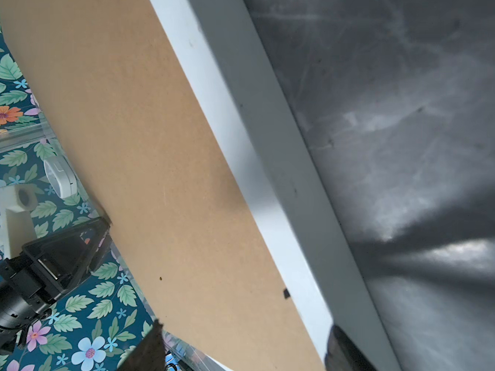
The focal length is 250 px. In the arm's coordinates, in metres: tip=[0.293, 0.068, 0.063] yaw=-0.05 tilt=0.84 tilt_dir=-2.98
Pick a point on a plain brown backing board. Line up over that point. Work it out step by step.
Plain brown backing board: at (85, 37)
Where the gripper would land: (290, 288)
Offset right in the image ≈ -0.164 m
Offset up in the image ≈ 0.082 m
Image right, in the arm's axes = (cos(yaw), sin(yaw)) = (cos(-0.05), sin(-0.05)) = (0.999, -0.050)
Image up, in the arm's axes = (-sin(yaw), cos(yaw)) = (0.050, 0.999)
Move = offset right · image right + offset up · image up = -0.164 · (0.999, -0.050) + 0.082 · (0.050, 0.999) = (-0.160, 0.090) m
Target = tip + move = (0.293, 0.068) + (-0.160, 0.090) = (0.133, 0.158) m
Distance to move = √((-0.160)² + 0.090²) = 0.184 m
Lined up already (within 0.02 m)? 0.184 ≥ 0.02, so no
